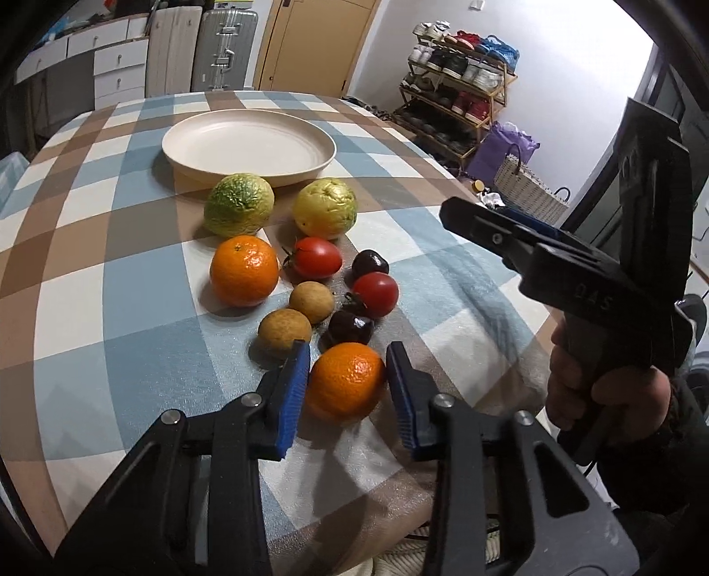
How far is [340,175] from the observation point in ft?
1.092

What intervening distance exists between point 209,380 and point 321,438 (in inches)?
2.82

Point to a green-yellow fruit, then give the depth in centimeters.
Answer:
[238,205], 17.6 centimeters

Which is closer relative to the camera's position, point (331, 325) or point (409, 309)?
point (331, 325)

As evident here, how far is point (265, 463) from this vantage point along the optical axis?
0.373ft

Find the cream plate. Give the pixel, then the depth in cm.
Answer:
(248, 145), 31.4 cm

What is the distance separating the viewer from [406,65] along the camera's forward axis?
198.6 centimetres

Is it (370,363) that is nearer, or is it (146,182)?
(370,363)

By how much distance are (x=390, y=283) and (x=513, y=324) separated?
16.8cm

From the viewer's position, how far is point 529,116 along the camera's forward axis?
1326 mm

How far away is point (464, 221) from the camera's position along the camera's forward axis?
169 mm

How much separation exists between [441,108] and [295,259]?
76.97 inches

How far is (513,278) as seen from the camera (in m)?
0.310

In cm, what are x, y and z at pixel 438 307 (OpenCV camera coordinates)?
(8.0, 2.7, 23.0)

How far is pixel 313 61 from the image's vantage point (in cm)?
216.4

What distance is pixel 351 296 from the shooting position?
0.184 metres

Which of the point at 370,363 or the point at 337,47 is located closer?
the point at 370,363

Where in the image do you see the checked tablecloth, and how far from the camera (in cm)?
(133, 355), 12.3 cm

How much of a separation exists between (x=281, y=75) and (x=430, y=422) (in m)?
3.039

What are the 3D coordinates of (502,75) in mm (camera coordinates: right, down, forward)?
(994, -1296, 1164)
